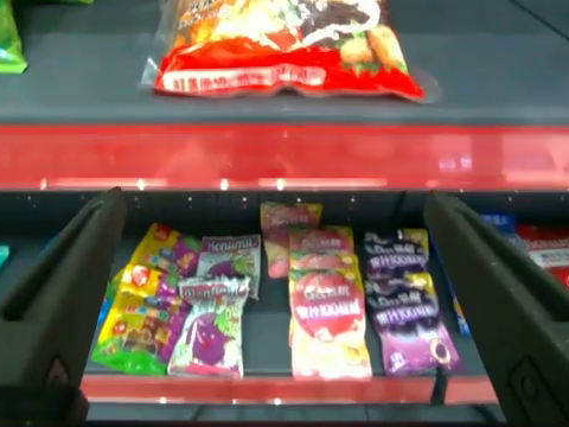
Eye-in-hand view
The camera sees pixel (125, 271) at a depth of 592 millimetres.
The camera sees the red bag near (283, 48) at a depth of 277 millimetres.
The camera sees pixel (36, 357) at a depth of 67 millimetres.
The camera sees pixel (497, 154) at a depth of 303 millimetres.
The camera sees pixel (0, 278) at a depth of 584 millimetres.
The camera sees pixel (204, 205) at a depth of 684 millimetres.
